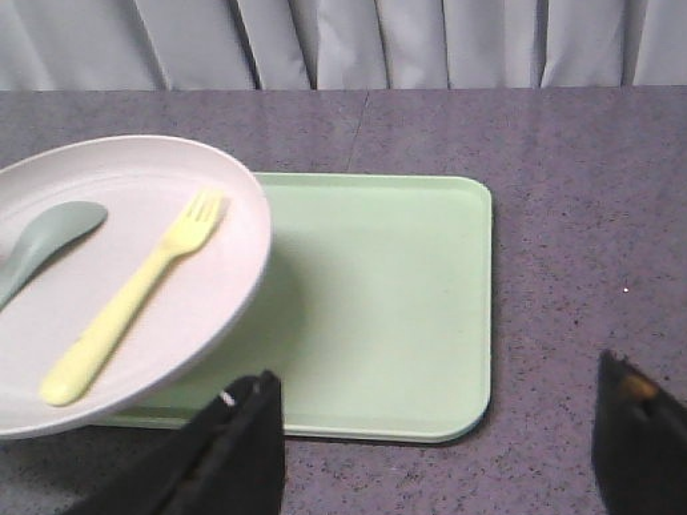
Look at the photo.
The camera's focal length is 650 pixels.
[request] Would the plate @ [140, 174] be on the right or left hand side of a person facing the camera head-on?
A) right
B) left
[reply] A
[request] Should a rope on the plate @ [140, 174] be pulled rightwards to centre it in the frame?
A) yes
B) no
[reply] A
